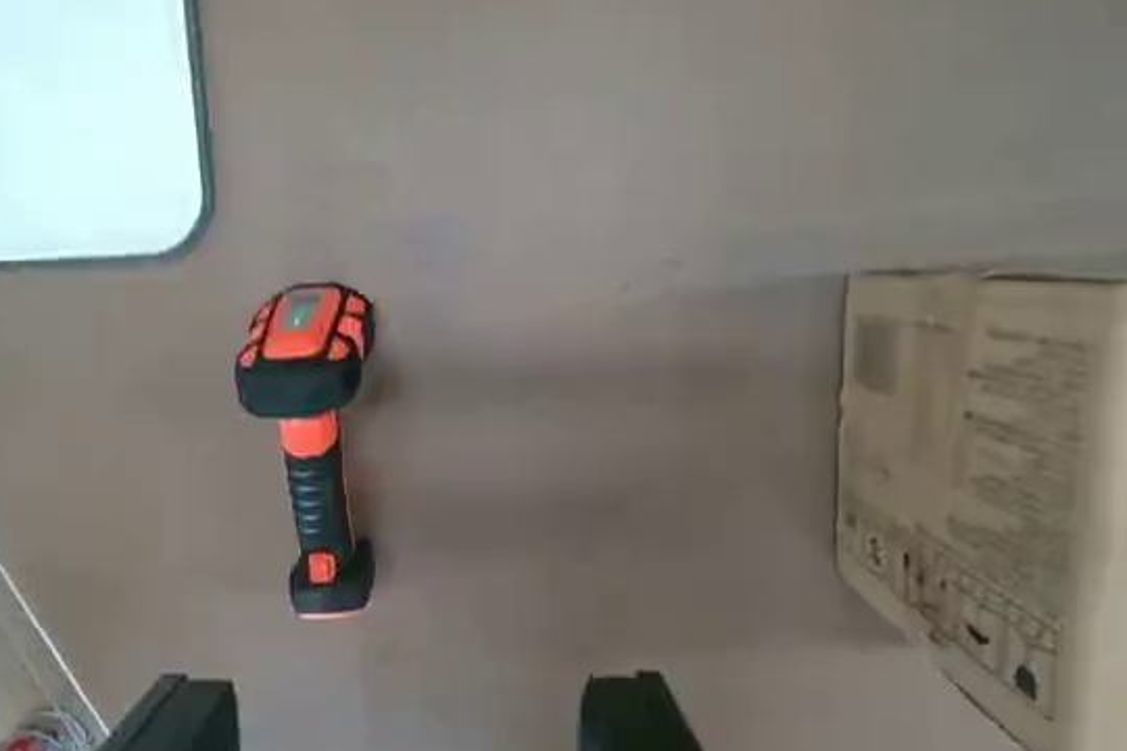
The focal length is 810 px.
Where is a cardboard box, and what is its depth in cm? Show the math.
Position in the image: (992, 491)
Edge pixels: (980, 276), (980, 708)
Size in pixels = 708 - 276 = 432 px
True size ≈ 19.8 cm
Depth = focal length * true size / size in pixels = 810 * 19.8 / 432 = 37.1 cm
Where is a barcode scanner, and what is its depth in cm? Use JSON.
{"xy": [305, 441], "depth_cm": 44.9}
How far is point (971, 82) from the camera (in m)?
0.475
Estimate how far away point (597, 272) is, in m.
0.506
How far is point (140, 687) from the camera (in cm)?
58.1
